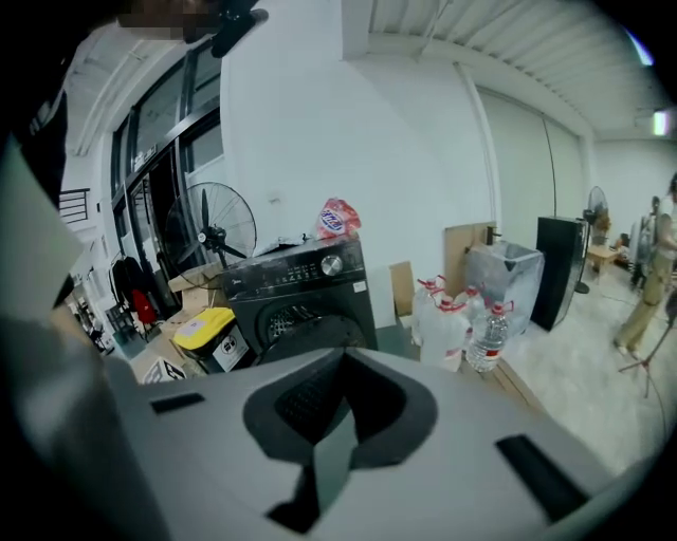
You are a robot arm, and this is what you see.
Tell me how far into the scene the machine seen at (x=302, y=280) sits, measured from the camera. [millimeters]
534 mm
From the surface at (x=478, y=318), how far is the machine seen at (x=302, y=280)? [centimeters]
112.7 cm
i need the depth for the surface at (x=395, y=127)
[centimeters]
98.9 cm
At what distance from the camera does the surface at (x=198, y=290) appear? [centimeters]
124.3 cm
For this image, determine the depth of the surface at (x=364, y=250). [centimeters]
130.0 cm
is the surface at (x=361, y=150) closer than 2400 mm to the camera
yes
